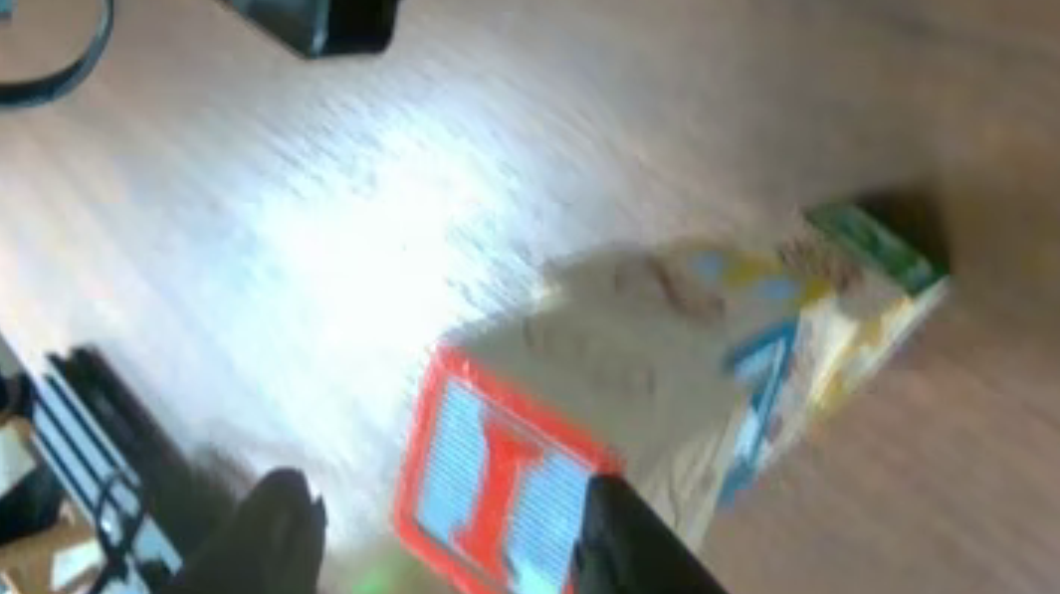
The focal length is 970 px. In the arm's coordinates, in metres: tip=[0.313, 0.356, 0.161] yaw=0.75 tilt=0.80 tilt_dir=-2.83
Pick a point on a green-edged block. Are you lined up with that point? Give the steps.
Green-edged block: at (873, 255)
Going straight down, the gripper lands at: (864, 302)
Error right in the image ≈ -0.011 m
Error up in the image ≈ 0.002 m
Image right, in the arm's axes = (cos(yaw), sin(yaw)) = (cos(0.75), sin(0.75)) = (0.732, 0.682)
Image up, in the arm's axes = (-sin(yaw), cos(yaw)) = (-0.682, 0.732)
Move = error right * image right + error up * image up = -0.011 * (0.732, 0.682) + 0.002 * (-0.682, 0.732) = (-0.009, -0.006) m
Goal = tip + move = (0.313, 0.356) + (-0.009, -0.006) = (0.304, 0.350) m
Distance to move = sqrt((-0.009)^2 + (-0.006)^2) = 0.011 m
Lined up (within 0.02 m)? 0.011 < 0.02, so yes
